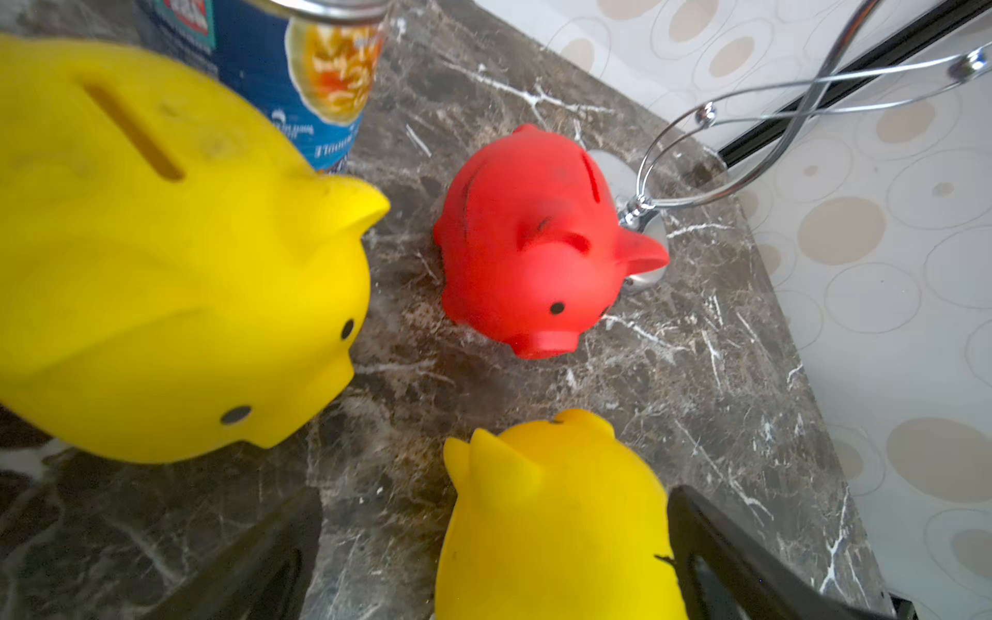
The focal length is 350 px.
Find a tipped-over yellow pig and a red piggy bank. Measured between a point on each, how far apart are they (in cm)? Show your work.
Tipped-over yellow pig: at (184, 267), depth: about 7.5 cm
Red piggy bank: at (539, 252), depth: about 15.7 cm
Gap across the image: about 8.9 cm
Depth gap = 15.7 - 7.5 = 8.2 cm
Distance = sqrt(gap across the image^2 + depth gap^2) = sqrt(8.9^2 + 8.2^2) = 12.1 cm
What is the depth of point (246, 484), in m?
0.15
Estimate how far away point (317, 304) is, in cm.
9.8
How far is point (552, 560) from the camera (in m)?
0.12
